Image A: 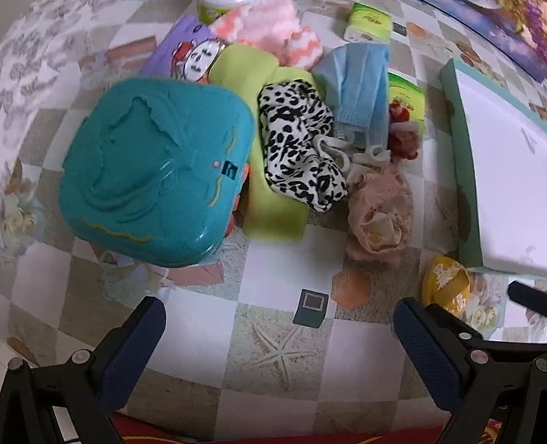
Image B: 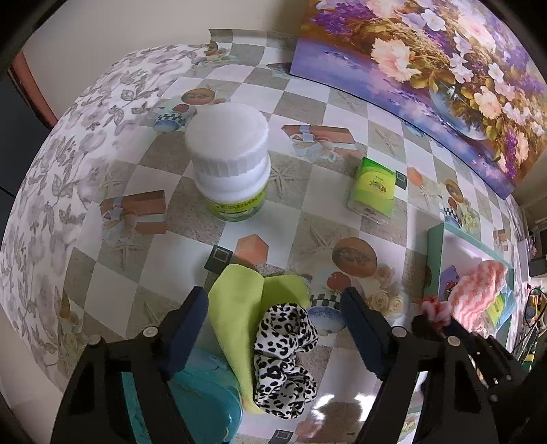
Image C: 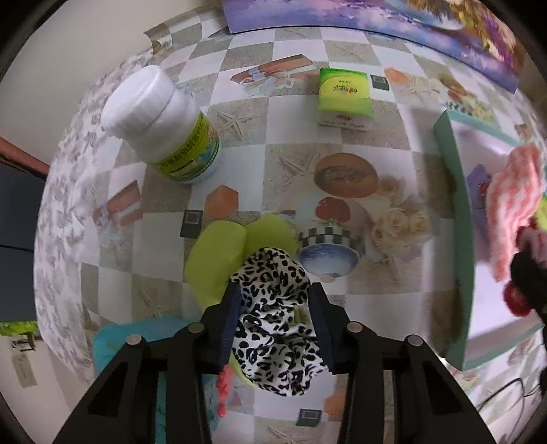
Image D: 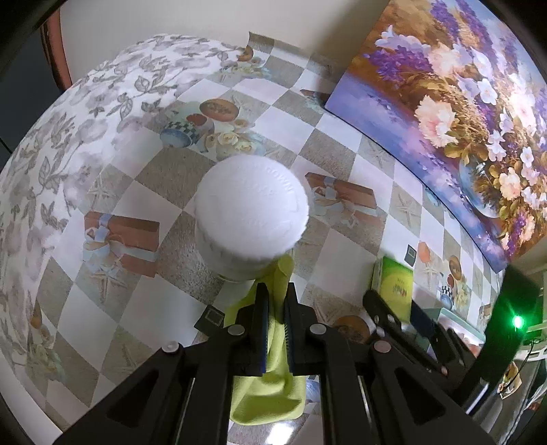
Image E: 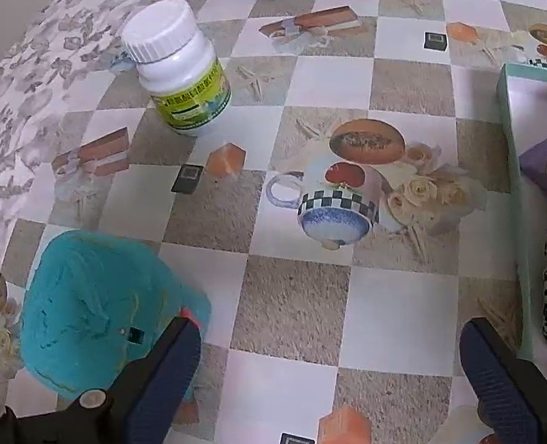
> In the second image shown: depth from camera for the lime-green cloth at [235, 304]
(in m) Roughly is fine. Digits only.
0.14
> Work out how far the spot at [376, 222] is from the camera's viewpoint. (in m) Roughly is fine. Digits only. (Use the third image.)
0.15
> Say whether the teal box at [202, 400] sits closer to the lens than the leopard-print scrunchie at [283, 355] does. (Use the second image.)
yes
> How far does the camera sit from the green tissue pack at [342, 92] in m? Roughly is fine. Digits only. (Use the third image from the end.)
0.15
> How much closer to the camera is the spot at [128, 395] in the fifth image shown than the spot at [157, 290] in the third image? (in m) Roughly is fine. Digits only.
0.09
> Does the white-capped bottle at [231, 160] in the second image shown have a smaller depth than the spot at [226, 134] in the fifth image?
yes
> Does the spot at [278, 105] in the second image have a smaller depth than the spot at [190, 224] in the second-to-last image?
no
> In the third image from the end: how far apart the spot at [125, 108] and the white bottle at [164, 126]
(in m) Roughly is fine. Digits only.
0.03
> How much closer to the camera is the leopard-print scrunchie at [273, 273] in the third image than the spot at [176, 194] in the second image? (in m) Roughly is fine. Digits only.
0.08
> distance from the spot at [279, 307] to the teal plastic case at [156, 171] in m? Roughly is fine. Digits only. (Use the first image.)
0.12
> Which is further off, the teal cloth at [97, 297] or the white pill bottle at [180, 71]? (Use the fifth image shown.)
white pill bottle
